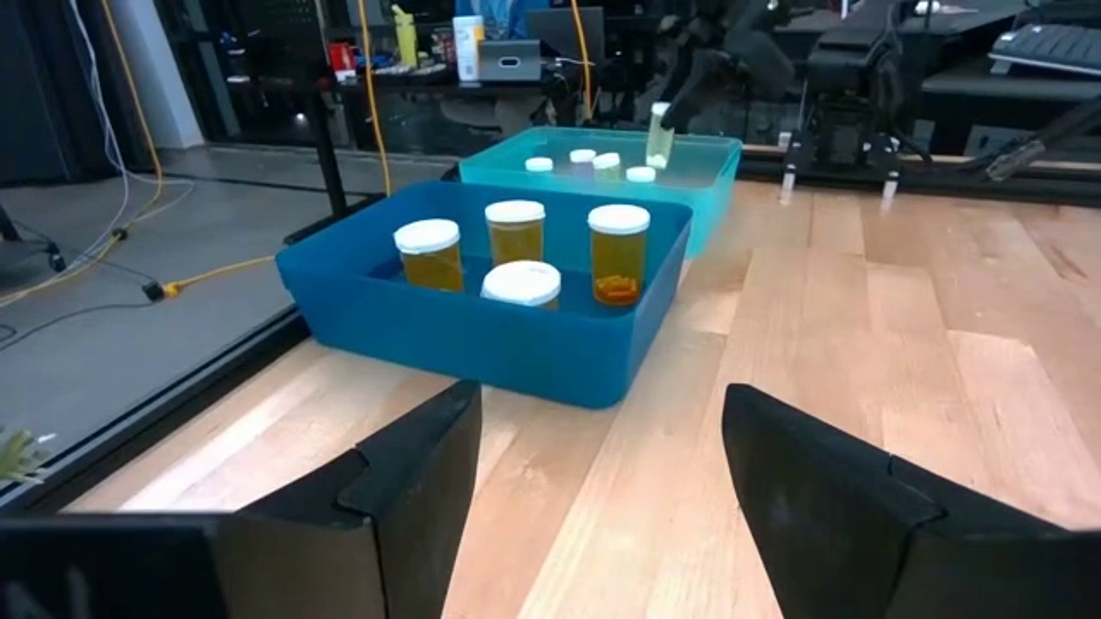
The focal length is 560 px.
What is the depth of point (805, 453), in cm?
7.6
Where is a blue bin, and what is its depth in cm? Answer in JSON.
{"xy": [563, 353], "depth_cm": 30.8}
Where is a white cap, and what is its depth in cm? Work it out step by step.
Position in the image: (616, 220)
Endpoints: (589, 220), (649, 220)
Span in pixels = 649 - 589 = 60 px
Real span ≈ 4.4 cm
Depth = focal length · real span / span in pixels = 560 · 4.4 / 60 = 41.1 cm
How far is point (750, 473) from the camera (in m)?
0.092
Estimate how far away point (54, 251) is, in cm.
248.5
